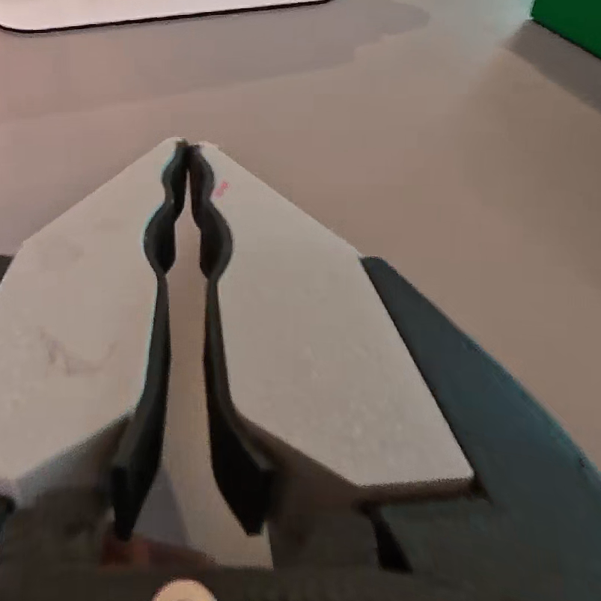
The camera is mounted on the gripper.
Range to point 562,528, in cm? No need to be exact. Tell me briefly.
Relative to the camera, point 562,528 sits at a depth of 7 centimeters.
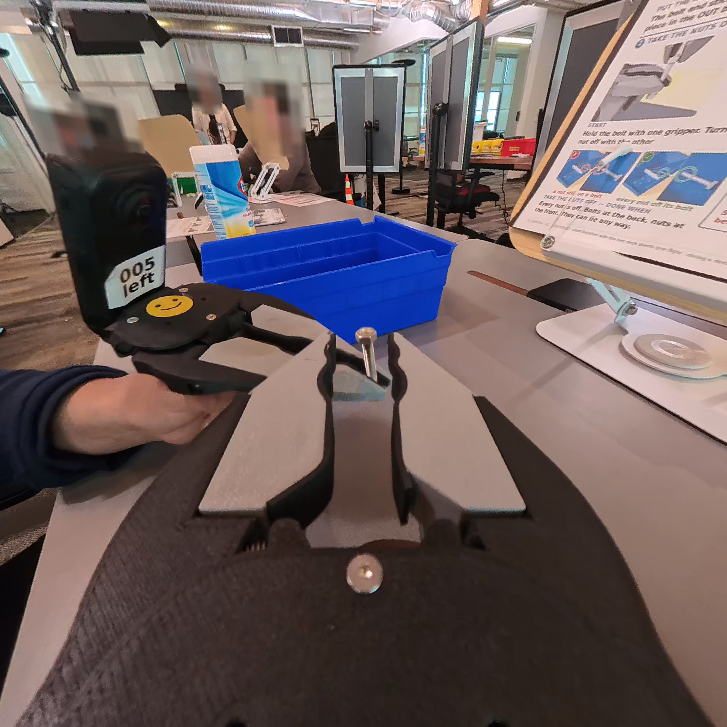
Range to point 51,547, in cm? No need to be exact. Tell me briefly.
Relative to the camera, point 51,547 sits at a depth of 21 centimeters.
